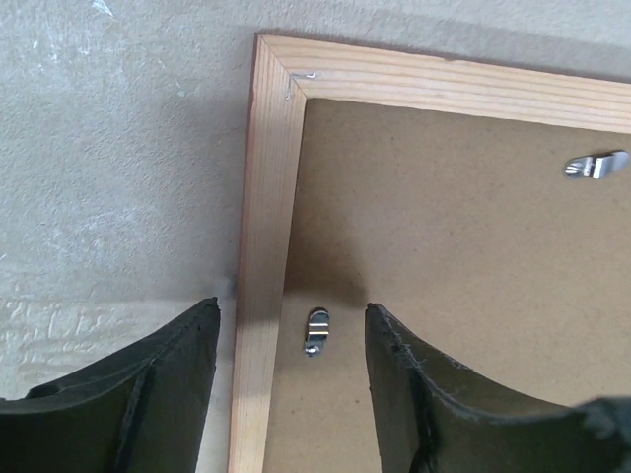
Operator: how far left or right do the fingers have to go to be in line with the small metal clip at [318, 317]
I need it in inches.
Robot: 0.4 inches to the right.
